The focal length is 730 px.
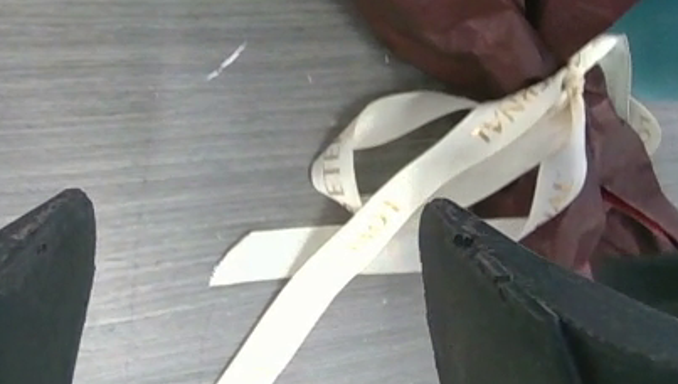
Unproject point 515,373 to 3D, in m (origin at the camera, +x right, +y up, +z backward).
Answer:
(0.022, -0.022, -0.096)

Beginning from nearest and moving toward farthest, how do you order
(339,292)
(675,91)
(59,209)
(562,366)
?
(562,366), (59,209), (339,292), (675,91)

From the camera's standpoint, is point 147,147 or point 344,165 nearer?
point 147,147

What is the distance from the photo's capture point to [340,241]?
0.345 m

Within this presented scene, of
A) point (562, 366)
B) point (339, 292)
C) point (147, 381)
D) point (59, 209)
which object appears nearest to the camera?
point (562, 366)

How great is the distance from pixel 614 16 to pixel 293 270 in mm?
182

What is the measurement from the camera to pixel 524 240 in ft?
1.130

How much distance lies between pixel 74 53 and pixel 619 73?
27.4cm

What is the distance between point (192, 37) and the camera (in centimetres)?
31.4

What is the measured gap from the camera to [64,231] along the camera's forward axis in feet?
0.401

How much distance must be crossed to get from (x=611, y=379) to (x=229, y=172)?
27.4cm

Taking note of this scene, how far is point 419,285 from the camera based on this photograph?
0.389 meters

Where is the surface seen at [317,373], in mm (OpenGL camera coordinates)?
(-12, -88, -369)

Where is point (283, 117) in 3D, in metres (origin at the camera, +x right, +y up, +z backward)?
(-0.027, 0.035, -0.340)

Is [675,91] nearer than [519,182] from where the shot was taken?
No

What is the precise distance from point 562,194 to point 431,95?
0.075 metres

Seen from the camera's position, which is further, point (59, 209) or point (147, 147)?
point (147, 147)

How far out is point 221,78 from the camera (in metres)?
0.323

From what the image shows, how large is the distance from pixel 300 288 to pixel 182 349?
0.062m

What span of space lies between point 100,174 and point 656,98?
30.3 cm

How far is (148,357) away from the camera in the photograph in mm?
328

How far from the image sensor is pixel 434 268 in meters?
0.136

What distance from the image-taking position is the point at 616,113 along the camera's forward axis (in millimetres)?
404
